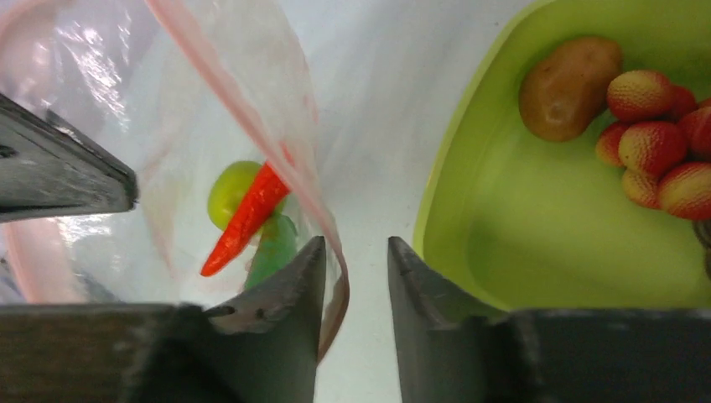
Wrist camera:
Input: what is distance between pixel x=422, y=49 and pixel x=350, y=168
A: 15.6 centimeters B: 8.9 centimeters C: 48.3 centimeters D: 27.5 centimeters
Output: A
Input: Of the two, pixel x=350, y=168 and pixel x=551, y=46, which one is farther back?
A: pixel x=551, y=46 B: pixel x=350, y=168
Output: B
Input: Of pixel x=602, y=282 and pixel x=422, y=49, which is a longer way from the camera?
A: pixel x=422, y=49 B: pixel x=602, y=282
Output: A
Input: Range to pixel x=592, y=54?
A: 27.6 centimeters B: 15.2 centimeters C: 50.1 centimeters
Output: A
